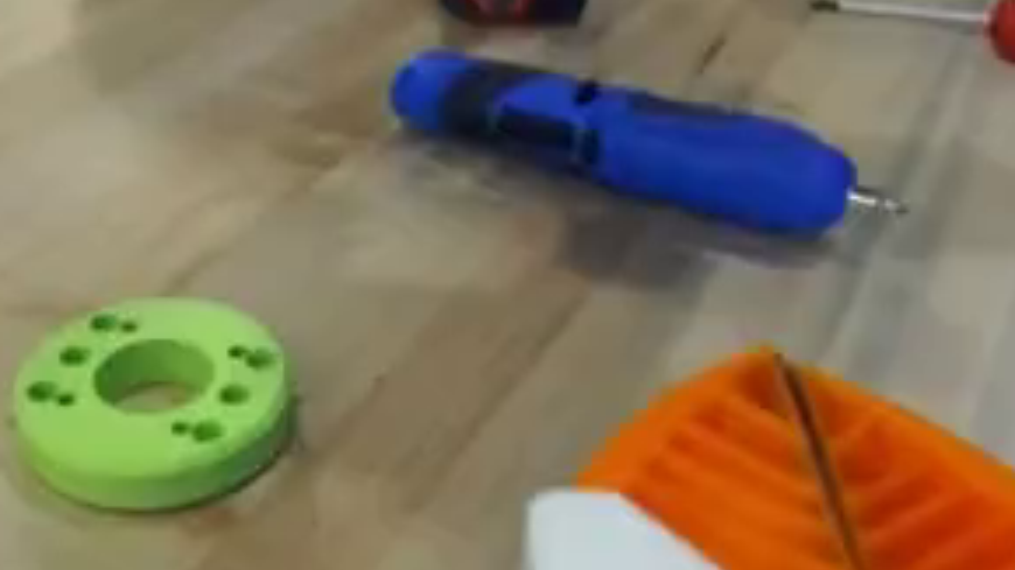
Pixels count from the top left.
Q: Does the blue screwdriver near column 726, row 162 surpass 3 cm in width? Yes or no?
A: Yes.
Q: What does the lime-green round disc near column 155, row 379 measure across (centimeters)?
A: It measures about 8.6 cm.
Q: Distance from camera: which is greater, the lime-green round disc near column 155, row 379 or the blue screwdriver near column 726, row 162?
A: The blue screwdriver lies farther out.
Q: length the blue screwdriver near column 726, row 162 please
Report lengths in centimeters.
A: Roughly 22.9 cm at its longest.
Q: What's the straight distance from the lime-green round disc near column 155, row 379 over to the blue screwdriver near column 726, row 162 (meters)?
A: That's roughly 0.241 m.
